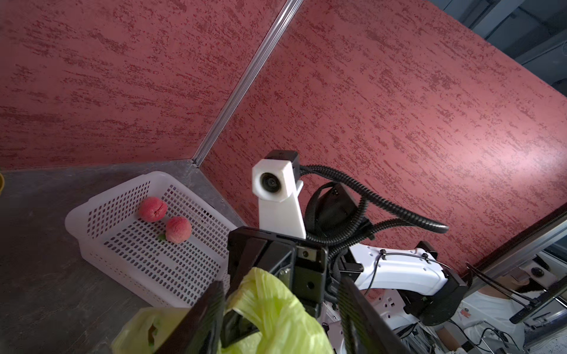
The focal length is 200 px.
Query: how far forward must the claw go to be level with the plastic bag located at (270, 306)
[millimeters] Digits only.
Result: 18
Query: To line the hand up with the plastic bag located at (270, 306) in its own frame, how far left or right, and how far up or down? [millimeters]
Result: left: 8, down: 43
